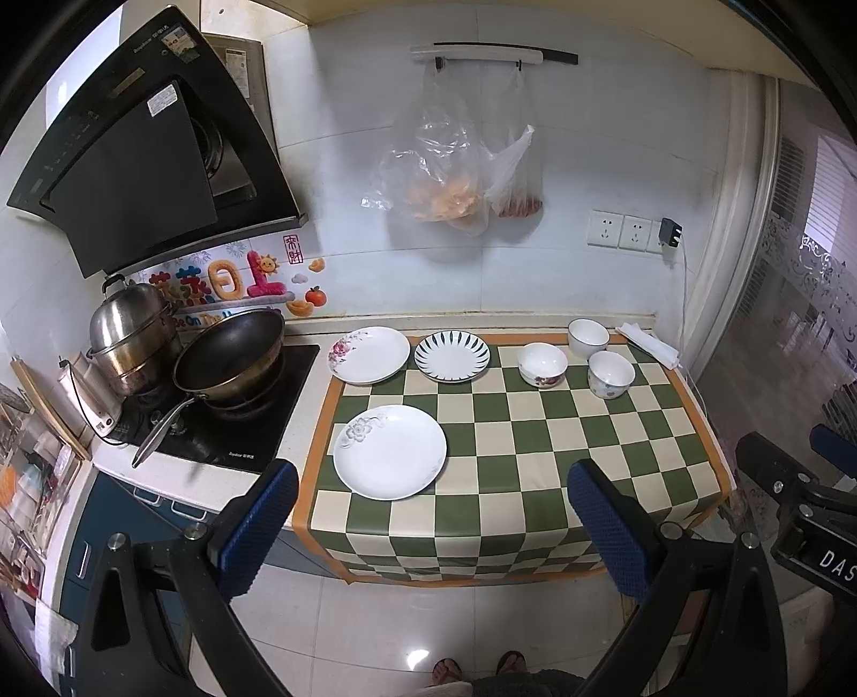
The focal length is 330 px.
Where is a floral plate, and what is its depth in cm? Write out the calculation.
Location: (368, 355)
Opposite edges: (329, 367), (409, 344)
Size in pixels = sqrt((409 - 329)^2 + (367 - 344)^2) = 83 px
Real size ≈ 20.8 cm
Depth = focal length * real size / size in pixels = 330 * 20.8 / 83 = 82.7 cm
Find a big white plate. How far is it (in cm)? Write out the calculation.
Location: (390, 452)
Opposite edges: (334, 465), (446, 440)
Size in pixels = sqrt((446 - 334)^2 + (465 - 440)^2) = 115 px
Real size ≈ 21.2 cm
Depth = focal length * real size / size in pixels = 330 * 21.2 / 115 = 60.8 cm
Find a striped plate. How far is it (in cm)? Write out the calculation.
Location: (451, 357)
Opposite edges: (414, 356), (489, 356)
Size in pixels = 489 - 414 = 75 px
Real size ≈ 17.9 cm
Depth = focal length * real size / size in pixels = 330 * 17.9 / 75 = 78.8 cm
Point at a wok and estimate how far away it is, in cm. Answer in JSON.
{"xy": [231, 354], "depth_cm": 74.8}
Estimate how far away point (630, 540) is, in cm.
6.9
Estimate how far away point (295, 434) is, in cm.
64.8
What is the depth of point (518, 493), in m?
0.530
